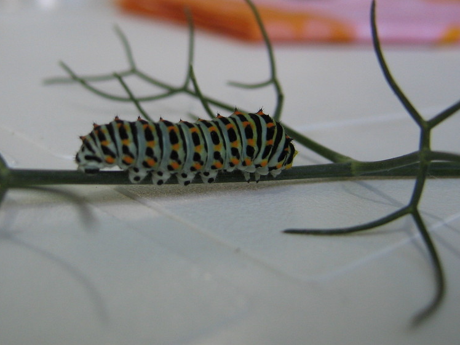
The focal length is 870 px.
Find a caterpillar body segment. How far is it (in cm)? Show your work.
Location: (188, 148)
Opposite edges: (77, 152), (293, 144)
Span in the image = √((293 - 77)² + (152 - 144)²) = 216 px
Actual span ≈ 3.1 cm
Distance from the camera = focal length · actual span / span in the image = 870 · 3.1 / 216 = 12.5 cm
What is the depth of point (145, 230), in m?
0.121
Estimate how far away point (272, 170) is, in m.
0.129
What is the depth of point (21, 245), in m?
0.117
